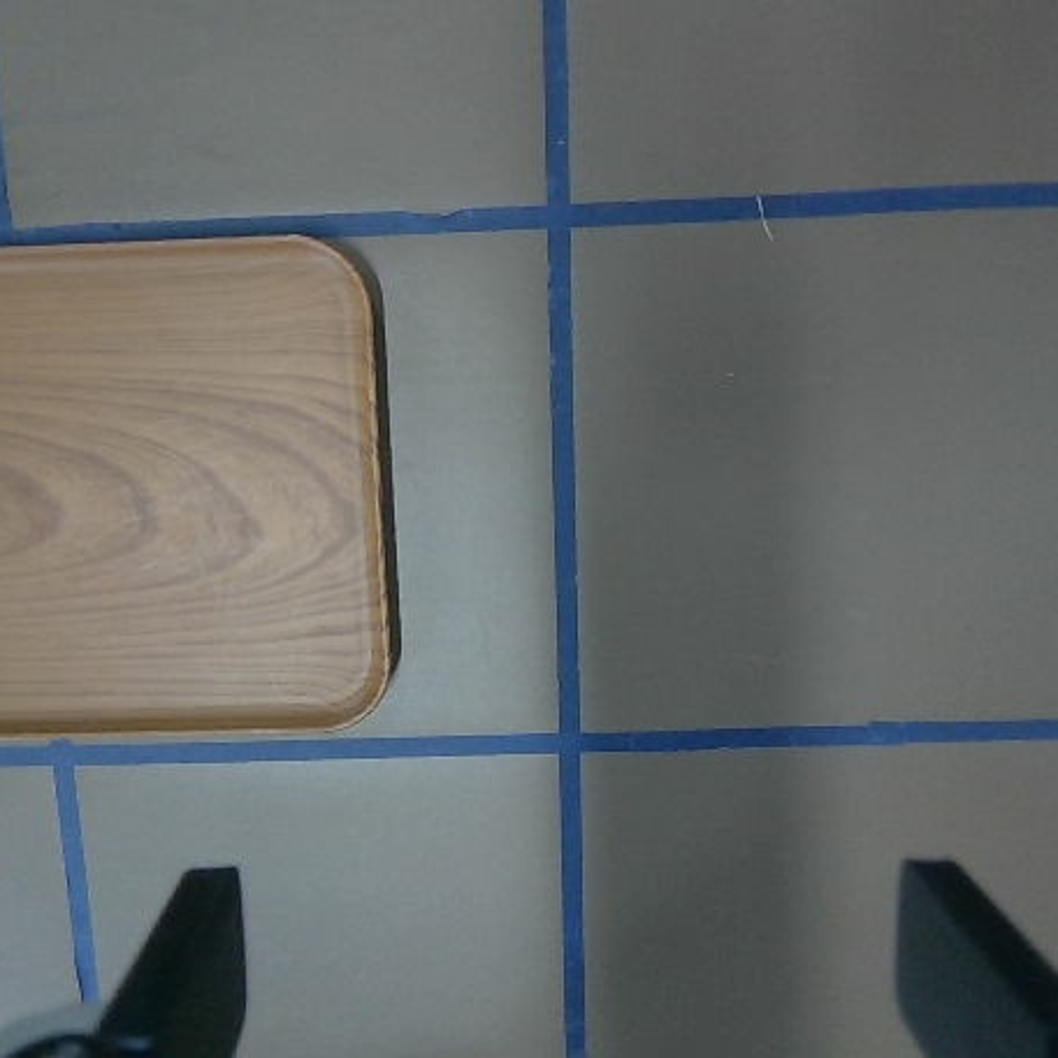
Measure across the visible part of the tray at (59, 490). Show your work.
Real size: about 22.5 cm
Edges: (53, 248), (63, 733)
Size in pixels = sqrt((63 - 53)^2 + (733 - 248)^2) = 485 px
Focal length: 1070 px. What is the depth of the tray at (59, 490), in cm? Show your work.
Depth = focal length * real size / size in pixels = 1070 * 22.5 / 485 = 49.6 cm
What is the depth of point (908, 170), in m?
0.453
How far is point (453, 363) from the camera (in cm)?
47.4
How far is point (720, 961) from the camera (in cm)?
52.5
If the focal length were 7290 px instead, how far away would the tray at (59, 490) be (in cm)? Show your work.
Depth = focal length * real size / size in pixels = 7290 * 22.5 / 485 = 338.2 cm
